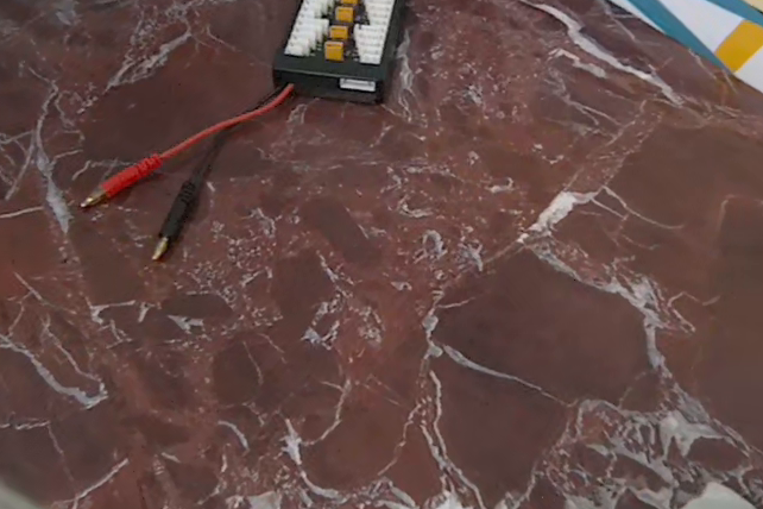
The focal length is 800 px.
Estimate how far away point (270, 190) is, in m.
0.43
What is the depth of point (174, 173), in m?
0.44
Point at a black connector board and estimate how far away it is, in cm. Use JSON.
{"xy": [339, 50], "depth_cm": 48.3}
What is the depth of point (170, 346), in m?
0.37
